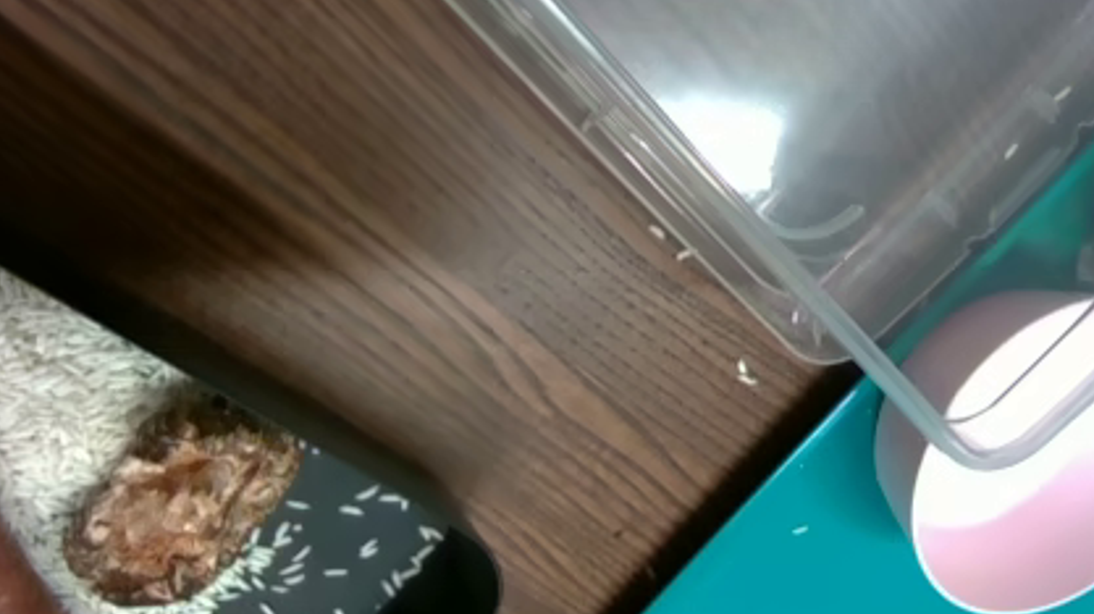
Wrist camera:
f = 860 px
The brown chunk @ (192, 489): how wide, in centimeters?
About 3.6 cm.
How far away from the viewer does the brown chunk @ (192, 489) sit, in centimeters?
About 21.8 cm.
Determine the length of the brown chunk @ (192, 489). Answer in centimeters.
About 6.4 cm.
